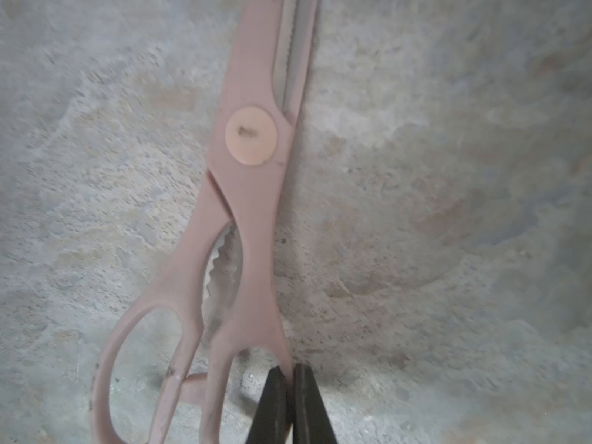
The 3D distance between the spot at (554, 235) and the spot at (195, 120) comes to 5 inches.
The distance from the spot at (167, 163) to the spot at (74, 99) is 2 inches.
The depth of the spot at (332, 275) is 4 inches.
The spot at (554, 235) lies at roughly 3 inches from the camera.
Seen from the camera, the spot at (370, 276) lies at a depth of 4 inches.
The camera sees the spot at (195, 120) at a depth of 4 inches.
